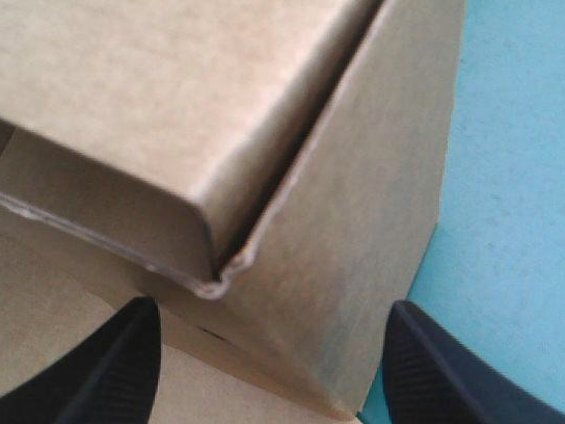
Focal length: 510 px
**Question:** Figure out the depth difference between the surface at (155,370) and the closer surface at (456,419)
Report lengths in cm. Roughly is fine.
**Answer:** 3 cm

**Question:** Figure out the depth difference between the surface at (494,213) and the closer surface at (139,318)
Report lengths in cm. Roughly is fine.
**Answer:** 15 cm

**Question:** what depth is the surface at (131,341) at
Report lengths in cm. Roughly is fine.
**Answer:** 10 cm

**Question:** Work out how far the surface at (197,395) is from the camera's viewpoint. Report lengths in cm. Roughly is fine.
**Answer:** 27 cm

**Question:** Camera distance of the surface at (163,420), in cm? Roughly is fine.
**Answer:** 27 cm

